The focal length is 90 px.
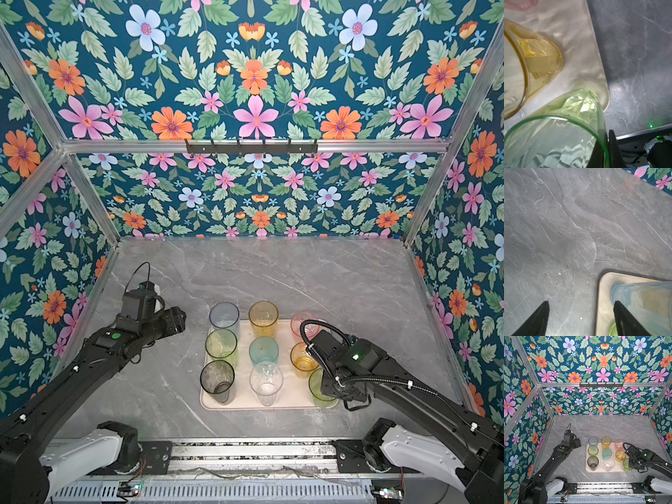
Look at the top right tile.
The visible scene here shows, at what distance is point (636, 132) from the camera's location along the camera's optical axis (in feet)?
0.608

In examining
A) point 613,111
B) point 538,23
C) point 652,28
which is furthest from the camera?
point 613,111

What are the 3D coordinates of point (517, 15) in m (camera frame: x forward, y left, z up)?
(0.155, 0.099, 0.093)

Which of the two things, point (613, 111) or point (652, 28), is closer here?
point (652, 28)

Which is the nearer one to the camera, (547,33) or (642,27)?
(642,27)

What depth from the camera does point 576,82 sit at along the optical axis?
170 mm

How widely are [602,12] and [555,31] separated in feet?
0.248

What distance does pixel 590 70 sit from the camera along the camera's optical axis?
160 millimetres

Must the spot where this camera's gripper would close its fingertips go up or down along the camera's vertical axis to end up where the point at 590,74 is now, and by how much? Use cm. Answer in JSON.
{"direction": "up", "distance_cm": 6.2}

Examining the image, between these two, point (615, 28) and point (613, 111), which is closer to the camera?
point (615, 28)

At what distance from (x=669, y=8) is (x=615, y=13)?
0.268 ft

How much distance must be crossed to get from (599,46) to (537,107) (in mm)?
154

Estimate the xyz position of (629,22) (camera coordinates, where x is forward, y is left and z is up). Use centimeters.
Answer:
(13.2, -6.4, 8.8)

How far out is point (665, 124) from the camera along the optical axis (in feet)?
0.559

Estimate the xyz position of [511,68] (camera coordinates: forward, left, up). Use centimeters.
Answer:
(18.2, 12.3, 2.4)

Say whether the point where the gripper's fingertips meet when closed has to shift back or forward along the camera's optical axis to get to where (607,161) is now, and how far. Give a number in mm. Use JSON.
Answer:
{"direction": "back", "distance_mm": 28}

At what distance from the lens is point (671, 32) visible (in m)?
0.125

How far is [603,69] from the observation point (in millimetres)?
153

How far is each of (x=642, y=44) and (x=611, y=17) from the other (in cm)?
6.3

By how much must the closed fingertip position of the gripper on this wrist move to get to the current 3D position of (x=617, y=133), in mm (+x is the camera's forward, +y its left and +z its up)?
(99, -45, -51)

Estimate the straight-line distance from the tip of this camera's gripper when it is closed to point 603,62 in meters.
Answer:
0.103

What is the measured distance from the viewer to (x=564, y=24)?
5.77 inches

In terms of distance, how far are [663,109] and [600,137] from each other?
163 mm

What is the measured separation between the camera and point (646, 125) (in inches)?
7.00

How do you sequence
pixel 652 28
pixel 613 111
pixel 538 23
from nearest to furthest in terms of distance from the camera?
pixel 652 28, pixel 538 23, pixel 613 111

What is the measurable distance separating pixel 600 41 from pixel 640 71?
83 mm

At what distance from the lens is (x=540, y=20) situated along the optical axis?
151mm
